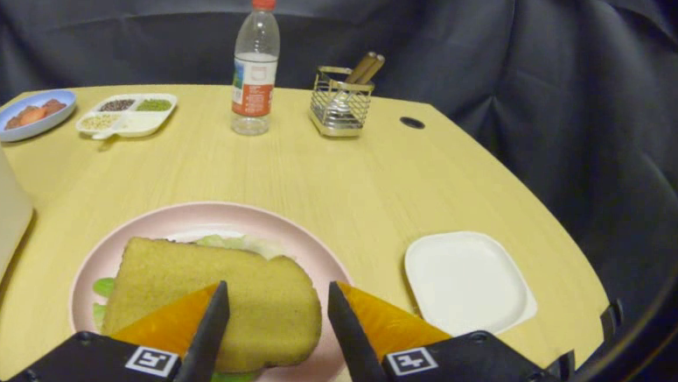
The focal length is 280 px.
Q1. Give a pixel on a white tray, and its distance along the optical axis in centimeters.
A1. x=464, y=280, 24.5 centimeters

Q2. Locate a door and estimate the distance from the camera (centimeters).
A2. I can't answer that: there isn't a door in the photo.

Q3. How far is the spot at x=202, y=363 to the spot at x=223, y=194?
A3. roughly 23.8 centimeters

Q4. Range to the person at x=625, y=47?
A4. I don't see a person.

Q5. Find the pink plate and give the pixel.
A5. x=325, y=263

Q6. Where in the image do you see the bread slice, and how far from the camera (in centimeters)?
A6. x=258, y=307, 14.0 centimeters

